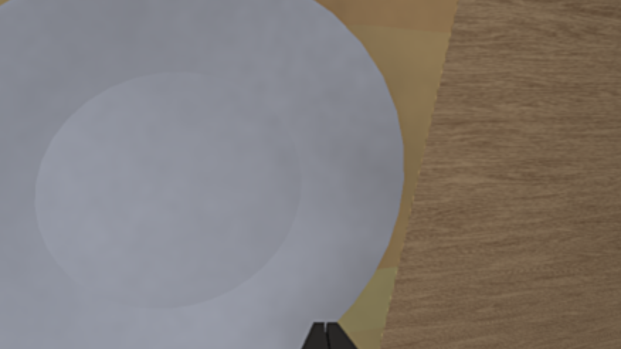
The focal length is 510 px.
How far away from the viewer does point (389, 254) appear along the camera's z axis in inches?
12.16

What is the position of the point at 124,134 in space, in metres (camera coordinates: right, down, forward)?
(-0.081, -0.018, 0.218)

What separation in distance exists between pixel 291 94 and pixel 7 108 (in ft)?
0.384

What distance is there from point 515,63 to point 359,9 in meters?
1.006

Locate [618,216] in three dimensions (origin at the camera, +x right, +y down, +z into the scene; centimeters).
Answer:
(85.2, 11.6, 149.0)

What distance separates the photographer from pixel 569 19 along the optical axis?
3.753 feet

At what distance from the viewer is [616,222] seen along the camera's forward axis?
149.6 cm

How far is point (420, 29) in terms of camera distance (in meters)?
0.255

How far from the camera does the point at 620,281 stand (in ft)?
5.334

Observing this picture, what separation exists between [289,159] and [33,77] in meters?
0.119

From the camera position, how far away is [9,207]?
209 millimetres

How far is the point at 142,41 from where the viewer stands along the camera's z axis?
0.657 ft

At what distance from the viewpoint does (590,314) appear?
1.643 metres

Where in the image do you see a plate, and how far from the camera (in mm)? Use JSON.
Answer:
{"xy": [146, 180], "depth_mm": 230}
